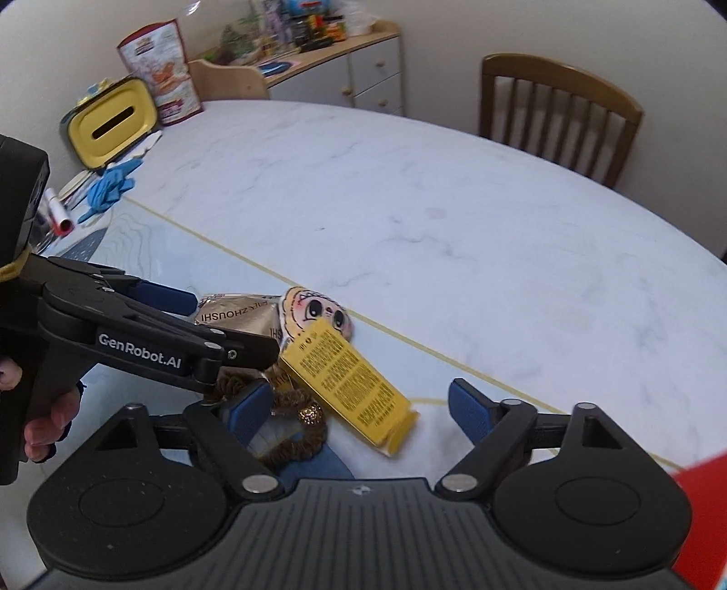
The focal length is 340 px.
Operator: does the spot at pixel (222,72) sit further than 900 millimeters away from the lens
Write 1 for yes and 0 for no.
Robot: 0
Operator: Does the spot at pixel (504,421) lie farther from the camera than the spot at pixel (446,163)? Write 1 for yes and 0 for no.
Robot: 0
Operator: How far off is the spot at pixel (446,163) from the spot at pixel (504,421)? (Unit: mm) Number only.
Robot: 340
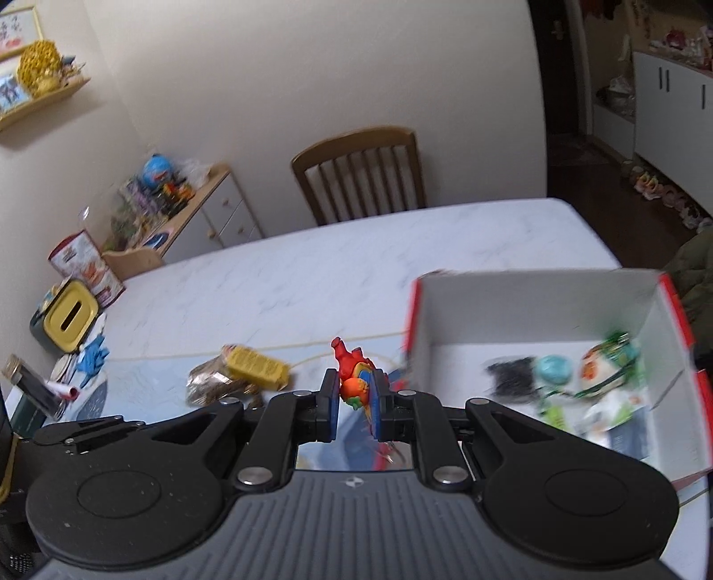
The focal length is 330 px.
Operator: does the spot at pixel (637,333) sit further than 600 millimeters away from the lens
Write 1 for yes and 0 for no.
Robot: 0
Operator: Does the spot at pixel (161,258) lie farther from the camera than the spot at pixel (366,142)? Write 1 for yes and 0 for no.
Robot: 0
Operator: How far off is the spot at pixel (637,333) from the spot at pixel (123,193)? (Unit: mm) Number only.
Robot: 1455
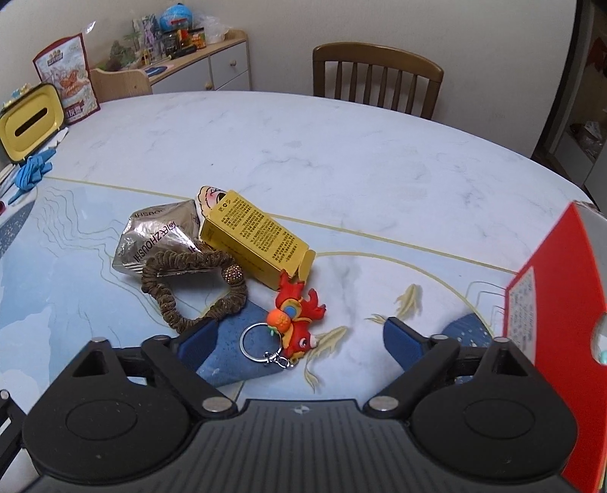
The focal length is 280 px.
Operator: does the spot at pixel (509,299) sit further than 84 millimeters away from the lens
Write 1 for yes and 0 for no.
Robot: 1
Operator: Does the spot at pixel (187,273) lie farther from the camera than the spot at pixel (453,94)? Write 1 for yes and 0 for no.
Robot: 0
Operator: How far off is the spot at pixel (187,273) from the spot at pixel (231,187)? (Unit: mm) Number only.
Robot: 111
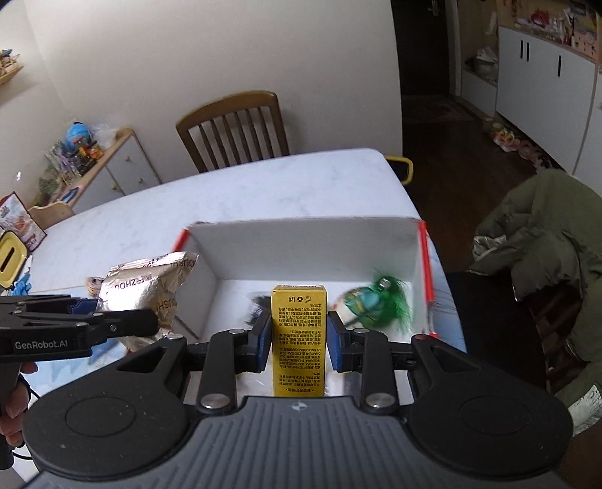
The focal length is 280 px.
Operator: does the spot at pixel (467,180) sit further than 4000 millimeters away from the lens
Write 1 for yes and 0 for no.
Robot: 0
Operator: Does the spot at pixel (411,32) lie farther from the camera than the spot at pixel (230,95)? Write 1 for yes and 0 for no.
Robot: 1
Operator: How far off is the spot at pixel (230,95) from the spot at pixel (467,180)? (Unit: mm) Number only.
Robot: 1451
